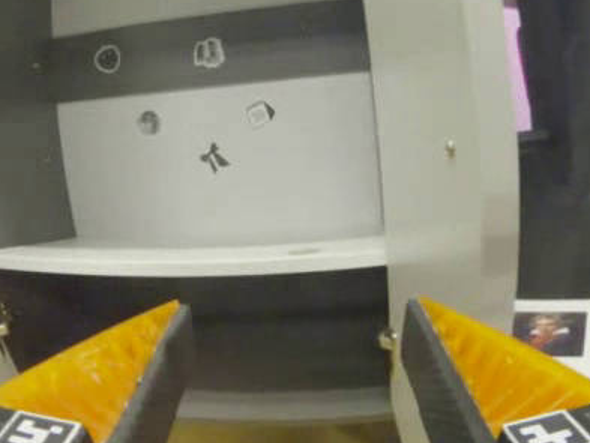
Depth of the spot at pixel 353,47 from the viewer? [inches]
27 in
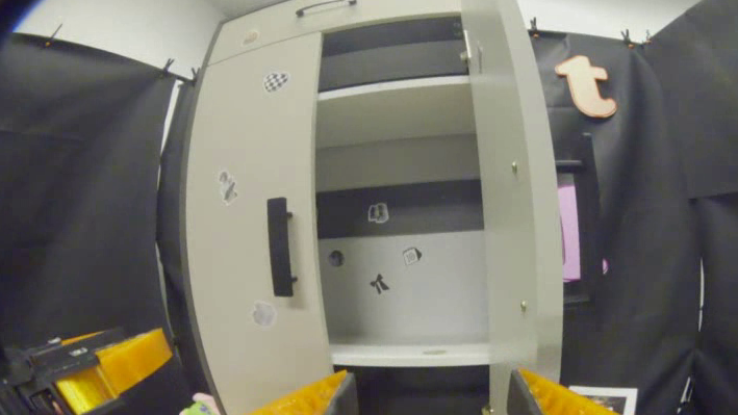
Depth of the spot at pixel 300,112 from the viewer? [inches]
19 in
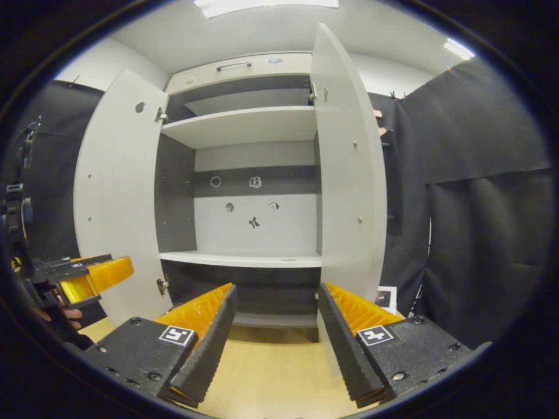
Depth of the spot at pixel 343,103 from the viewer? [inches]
9 in
